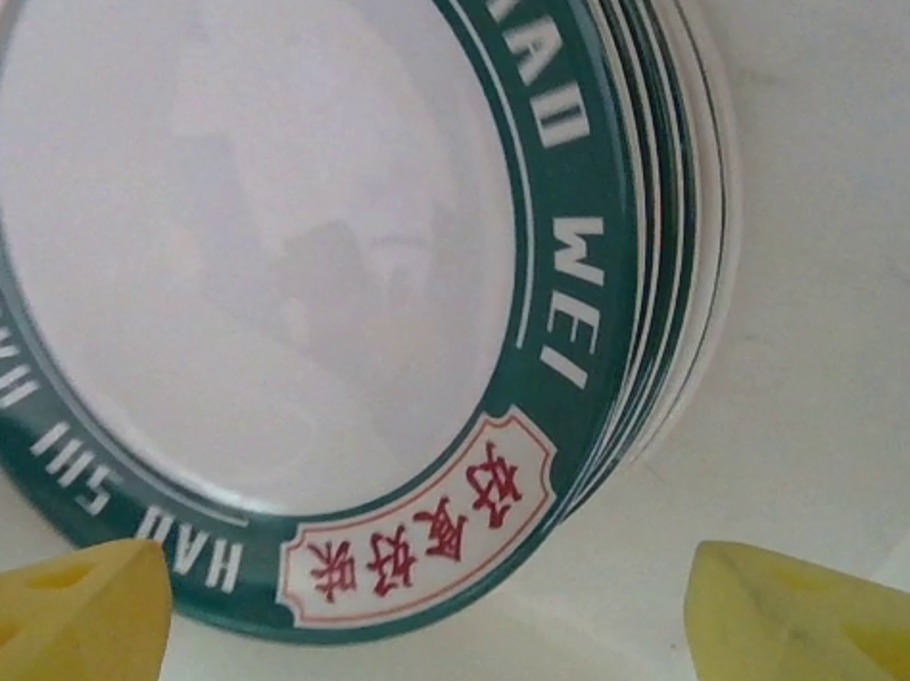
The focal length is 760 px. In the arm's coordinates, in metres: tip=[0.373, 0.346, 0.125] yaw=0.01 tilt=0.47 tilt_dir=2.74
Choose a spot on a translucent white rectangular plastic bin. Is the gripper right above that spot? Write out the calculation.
Translucent white rectangular plastic bin: at (855, 436)
Spot straight below the gripper: (533, 440)
Gap right in the picture ≈ 0.055 m
Gap up in the picture ≈ -0.014 m
Picture right, in the arm's axes = (cos(yaw), sin(yaw)) = (cos(0.01), sin(0.01)) = (1.000, 0.010)
Picture up, in the arm's axes = (-sin(yaw), cos(yaw)) = (-0.010, 1.000)
Move = gap right * picture right + gap up * picture up = 0.055 * (1.000, 0.010) + (-0.014) * (-0.010, 1.000) = (0.055, -0.013) m
Goal = tip + move = (0.373, 0.346) + (0.055, -0.013) = (0.428, 0.333) m
Distance to move = sqrt(0.055^2 + (-0.013)^2) = 0.057 m
Lined up (within 0.02 m)? 0.057 >= 0.02, so no
